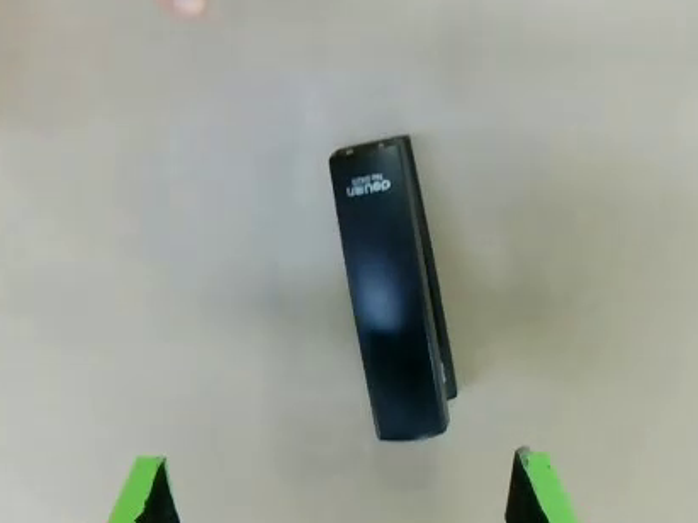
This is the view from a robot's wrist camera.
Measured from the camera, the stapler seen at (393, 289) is 22 centimetres away.
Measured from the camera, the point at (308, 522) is 31 centimetres away.
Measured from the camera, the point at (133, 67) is 27 centimetres away.
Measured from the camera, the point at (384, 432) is 23 centimetres away.
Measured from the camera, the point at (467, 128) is 25 centimetres away.
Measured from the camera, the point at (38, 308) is 31 centimetres away.
